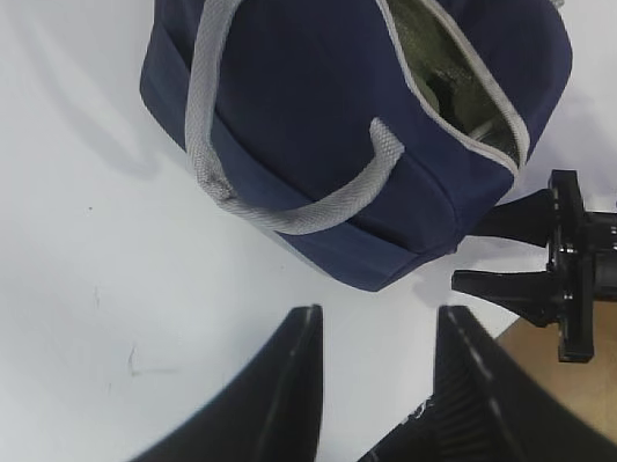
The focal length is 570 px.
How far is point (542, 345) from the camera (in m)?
1.394
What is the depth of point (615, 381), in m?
1.436
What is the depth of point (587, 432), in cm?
7.4
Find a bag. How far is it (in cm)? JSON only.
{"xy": [355, 92], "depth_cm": 27.4}
